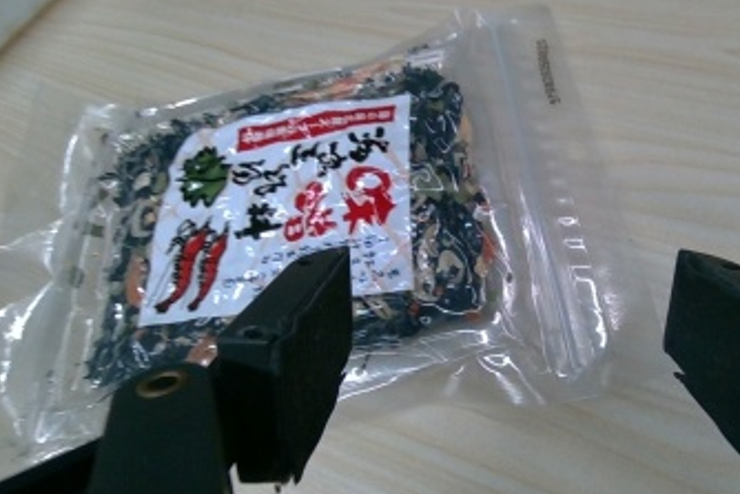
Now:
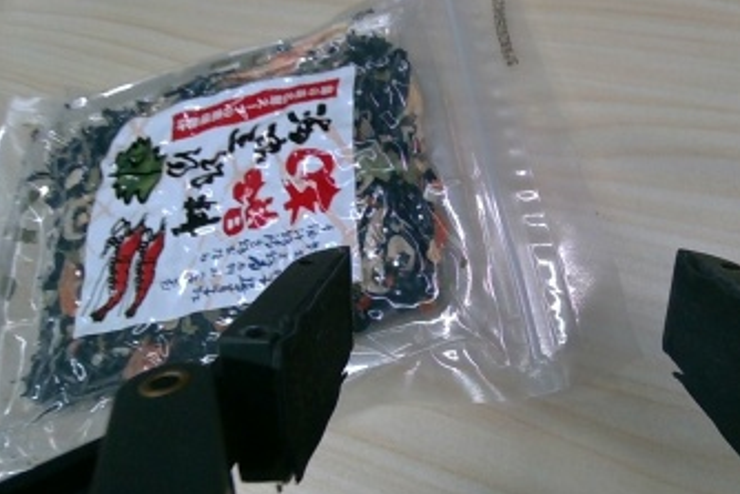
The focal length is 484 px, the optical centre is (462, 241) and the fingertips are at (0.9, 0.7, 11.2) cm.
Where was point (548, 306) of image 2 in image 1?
[586, 321]
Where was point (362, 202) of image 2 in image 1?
[416, 218]
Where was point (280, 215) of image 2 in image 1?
[339, 226]
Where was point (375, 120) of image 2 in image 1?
[429, 145]
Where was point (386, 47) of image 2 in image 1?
[439, 80]
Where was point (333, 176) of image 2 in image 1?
[389, 192]
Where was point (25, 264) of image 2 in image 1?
[92, 256]
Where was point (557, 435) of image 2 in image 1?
[590, 438]
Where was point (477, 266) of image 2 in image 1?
[522, 282]
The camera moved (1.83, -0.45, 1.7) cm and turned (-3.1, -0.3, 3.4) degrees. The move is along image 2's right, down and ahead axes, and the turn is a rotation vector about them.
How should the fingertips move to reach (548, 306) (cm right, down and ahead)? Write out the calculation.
In image 1: (586, 321)
Lens distortion: small
Without the rotation = (586, 321) rotated by (3.1, 0.3, -3.4) degrees = (592, 287)
Shift in x = 592 - 548 = 44 px
Pixels from centre = 592 - 462 = 130 px
Depth = (focal length * move right - pixels from centre * move ahead) / shift = (484 * 1.83 - 130 * 1.7) / 44 = (885.72 - 221) / 44 = 664.72 / 44 = 15.1 cm
Right of the camera = (x - centre x) * depth / focal length = (548 - 462) * 15.1 / 484 = 2.7 cm
Down from the camera = (y - centre y) * depth / focal length = (306 - 241) * 15.1 / 484 = 2.0 cm
Offset = (right, down, depth) - fingertips = (2.7, 2.0, 15.1) - (0.9, 0.7, 11.2) = (1.8, 1.3, 3.9) cm
If I closed now, would that point be between the fingertips? no
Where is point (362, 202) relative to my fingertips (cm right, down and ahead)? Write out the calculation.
In image 1: (416, 218)
Lens distortion: small
Without the rotation = (416, 218) rotated by (3.1, 0.3, -3.4) degrees = (416, 194)
Shift in x = 416 - 362 = 54 px
Pixels from centre = 416 - 462 = -46 px
Depth = (focal length * move right - pixels from centre * move ahead) / shift = (484 * 1.83 - (-46) * 1.7) / 54 = (885.72 - (-78.2)) / 54 = 963.92 / 54 = 17.9 cm
Right of the camera = (x - centre x) * depth / focal length = (362 - 462) * 17.9 / 484 = -3.7 cm
Down from the camera = (y - centre y) * depth / focal length = (202 - 241) * 17.9 / 484 = -1.4 cm
Offset = (right, down, depth) - fingertips = (-3.7, -1.4, 17.9) - (0.9, 0.7, 11.2) = (-4.6, -2.1, 6.7) cm
If I closed now, would that point be between the fingertips? no
